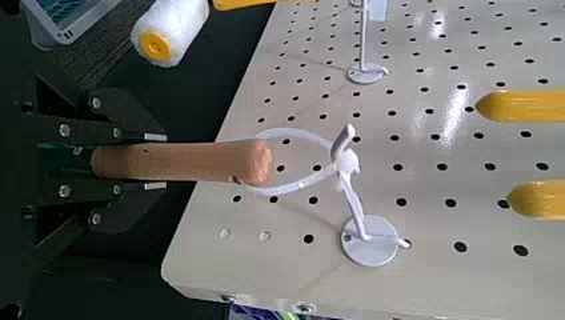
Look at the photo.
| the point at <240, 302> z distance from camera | 182 millimeters |
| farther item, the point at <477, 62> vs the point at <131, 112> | the point at <477, 62> |
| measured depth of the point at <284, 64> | 327 millimeters |
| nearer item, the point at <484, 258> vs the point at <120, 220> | the point at <120, 220> |
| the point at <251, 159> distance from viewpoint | 103 millimeters |
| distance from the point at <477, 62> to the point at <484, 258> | 190 millimeters |
